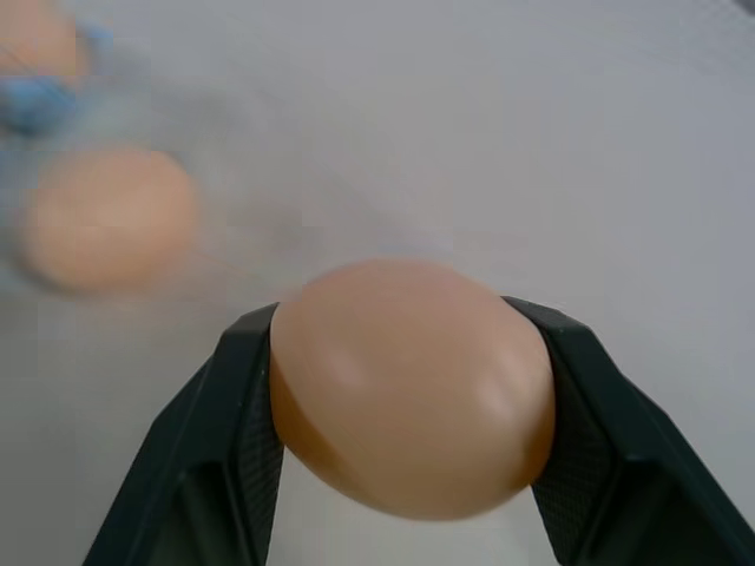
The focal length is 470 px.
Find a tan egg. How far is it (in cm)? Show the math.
Position in the image: (413, 380)
Edges: (271, 389), (552, 389)
Size in the image = 552 - 271 = 281 px
Actual size ≈ 4.3 cm
Distance = focal length * actual size / size in the image = 470 * 4.3 / 281 = 7.2 cm
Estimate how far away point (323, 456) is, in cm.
6.9
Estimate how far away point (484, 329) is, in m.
0.071
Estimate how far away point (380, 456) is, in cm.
6.7
